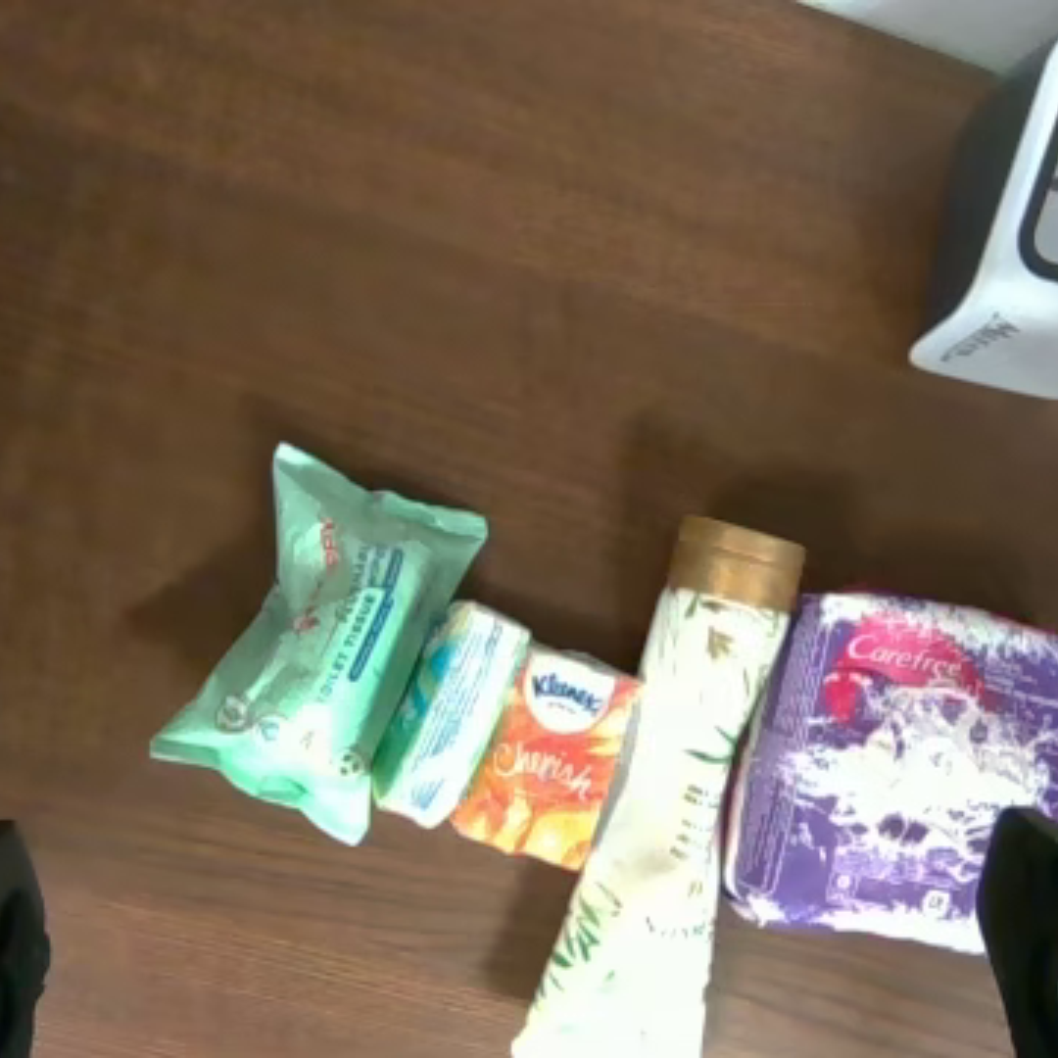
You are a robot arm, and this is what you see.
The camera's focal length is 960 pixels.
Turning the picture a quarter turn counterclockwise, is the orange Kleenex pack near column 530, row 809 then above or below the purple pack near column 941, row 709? below
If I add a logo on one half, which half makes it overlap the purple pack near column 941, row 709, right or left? right
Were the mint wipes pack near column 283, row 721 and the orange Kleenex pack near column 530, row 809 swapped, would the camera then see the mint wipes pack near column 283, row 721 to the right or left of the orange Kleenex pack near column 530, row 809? right
